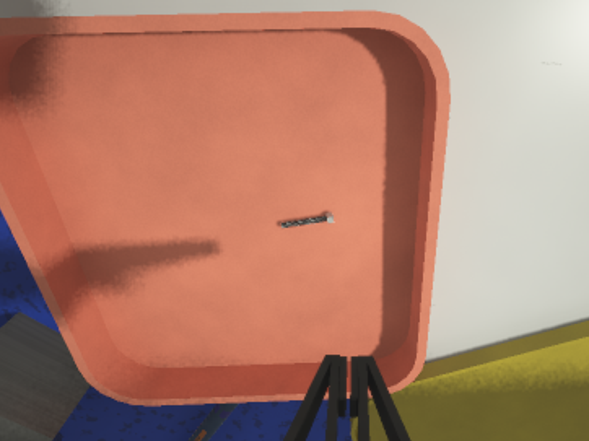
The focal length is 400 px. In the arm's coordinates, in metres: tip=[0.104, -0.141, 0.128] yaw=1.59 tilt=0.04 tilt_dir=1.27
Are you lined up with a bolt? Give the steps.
Bolt: pixel (309, 220)
Where the gripper would land: (344, 226)
Offset right in the picture: about -0.016 m
Offset up in the picture: about 0.004 m
Picture right, in the arm's axes = (cos(yaw), sin(yaw)) = (cos(1.59), sin(1.59)) = (-0.019, 1.000)
Picture up, in the arm's axes = (-sin(yaw), cos(yaw)) = (-1.000, -0.019)
Move = offset right * picture right + offset up * picture up = -0.016 * (-0.019, 1.000) + 0.004 * (-1.000, -0.019) = (-0.004, -0.016) m
Goal = tip + move = (0.104, -0.141) + (-0.004, -0.016) = (0.100, -0.157) m
Distance to move = sqrt((-0.004)^2 + (-0.016)^2) = 0.016 m
Lined up (within 0.02 m)? 0.016 < 0.02, so yes
